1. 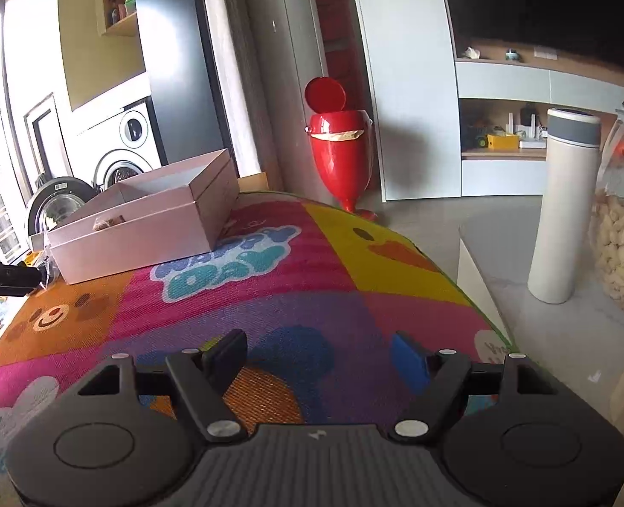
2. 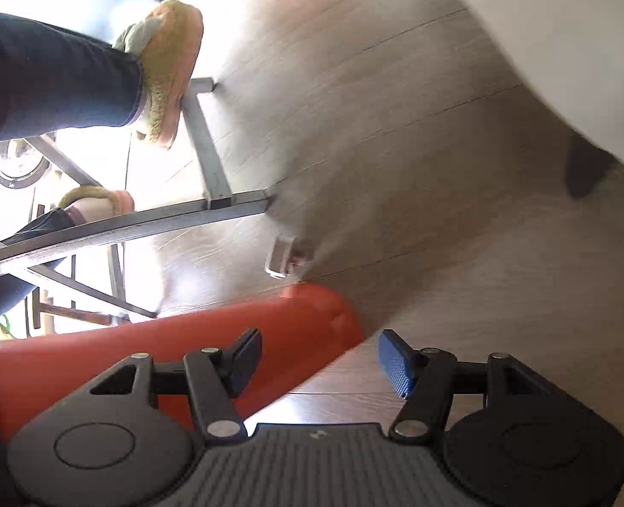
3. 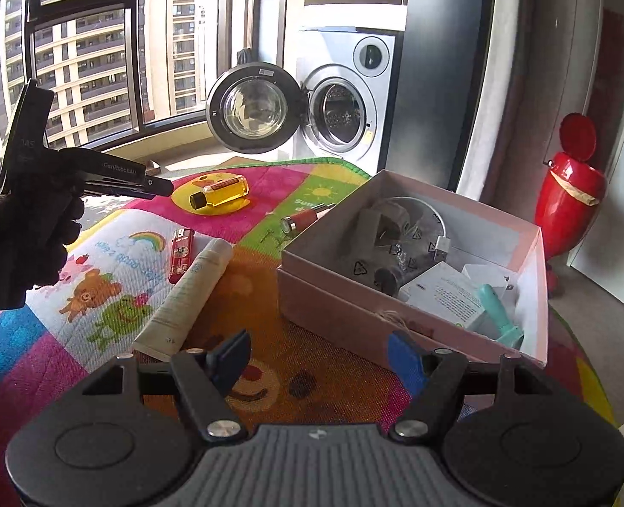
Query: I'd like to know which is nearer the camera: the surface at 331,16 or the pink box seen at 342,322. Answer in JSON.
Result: {"result": "pink box seen at 342,322"}
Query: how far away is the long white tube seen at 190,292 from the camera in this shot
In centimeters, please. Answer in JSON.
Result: {"result_cm": 25.2}
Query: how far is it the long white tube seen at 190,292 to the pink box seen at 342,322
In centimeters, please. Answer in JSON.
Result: {"result_cm": 12.9}
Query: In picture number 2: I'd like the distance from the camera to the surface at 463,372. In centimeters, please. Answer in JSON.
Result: {"result_cm": 8.1}
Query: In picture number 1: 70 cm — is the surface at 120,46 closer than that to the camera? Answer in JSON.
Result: {"result": false}
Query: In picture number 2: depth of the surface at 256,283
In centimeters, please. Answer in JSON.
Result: {"result_cm": 41.2}
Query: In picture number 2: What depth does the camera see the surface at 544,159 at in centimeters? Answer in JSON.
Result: {"result_cm": 21.8}
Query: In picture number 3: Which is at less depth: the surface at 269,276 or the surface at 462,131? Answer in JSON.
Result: {"result": "surface at 269,276"}
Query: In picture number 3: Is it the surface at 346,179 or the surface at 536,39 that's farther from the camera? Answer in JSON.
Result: {"result": "surface at 536,39"}
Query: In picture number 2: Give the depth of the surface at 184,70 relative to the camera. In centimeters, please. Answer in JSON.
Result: {"result_cm": 35.9}
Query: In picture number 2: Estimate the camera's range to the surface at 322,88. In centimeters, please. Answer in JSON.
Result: {"result_cm": 35.6}
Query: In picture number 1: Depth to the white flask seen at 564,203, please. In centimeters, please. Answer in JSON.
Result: {"result_cm": 24.2}
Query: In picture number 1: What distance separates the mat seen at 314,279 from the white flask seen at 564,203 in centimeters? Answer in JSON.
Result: {"result_cm": 26.2}
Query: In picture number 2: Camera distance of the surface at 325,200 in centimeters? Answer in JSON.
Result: {"result_cm": 35.2}
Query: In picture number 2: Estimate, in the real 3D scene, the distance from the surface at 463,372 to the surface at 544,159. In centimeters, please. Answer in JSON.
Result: {"result_cm": 24.2}
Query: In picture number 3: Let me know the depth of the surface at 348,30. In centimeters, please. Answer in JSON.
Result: {"result_cm": 115.8}
